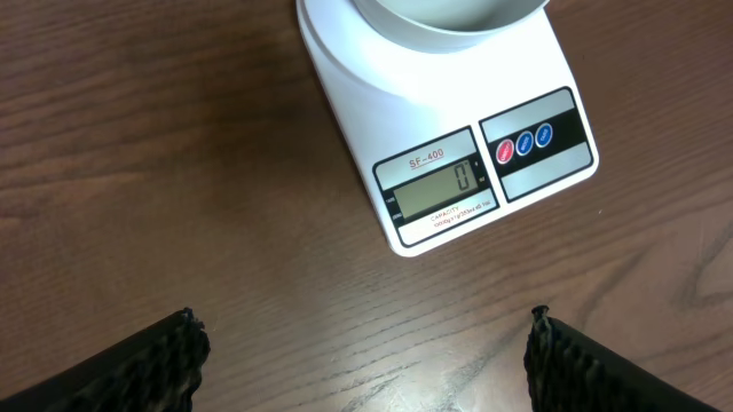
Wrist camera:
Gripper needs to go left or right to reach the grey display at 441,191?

Right.

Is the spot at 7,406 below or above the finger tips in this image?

Below.

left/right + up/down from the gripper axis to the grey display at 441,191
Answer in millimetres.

Right by 45 millimetres, down by 20 millimetres.

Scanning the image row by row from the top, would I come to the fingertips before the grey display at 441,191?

No.

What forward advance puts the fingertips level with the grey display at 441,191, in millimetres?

139 millimetres.

